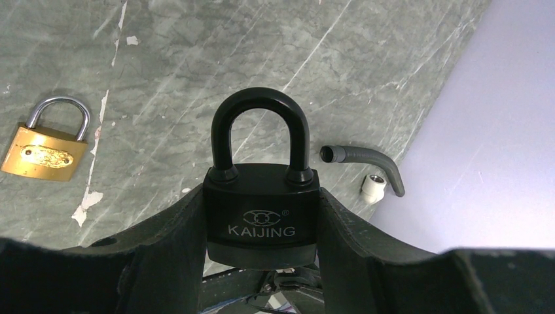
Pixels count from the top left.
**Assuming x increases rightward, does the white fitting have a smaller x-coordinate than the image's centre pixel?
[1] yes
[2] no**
2

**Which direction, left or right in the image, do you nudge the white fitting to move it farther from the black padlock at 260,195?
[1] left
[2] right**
2

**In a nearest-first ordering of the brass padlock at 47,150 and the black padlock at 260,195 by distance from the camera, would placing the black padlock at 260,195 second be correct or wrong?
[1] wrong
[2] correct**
1

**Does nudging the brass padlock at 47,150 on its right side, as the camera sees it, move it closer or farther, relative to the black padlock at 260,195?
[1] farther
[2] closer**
1

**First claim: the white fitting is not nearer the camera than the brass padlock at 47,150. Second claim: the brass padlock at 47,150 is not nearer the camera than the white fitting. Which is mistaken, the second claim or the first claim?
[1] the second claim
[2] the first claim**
1

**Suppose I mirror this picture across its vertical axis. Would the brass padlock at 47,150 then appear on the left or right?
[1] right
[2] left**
1

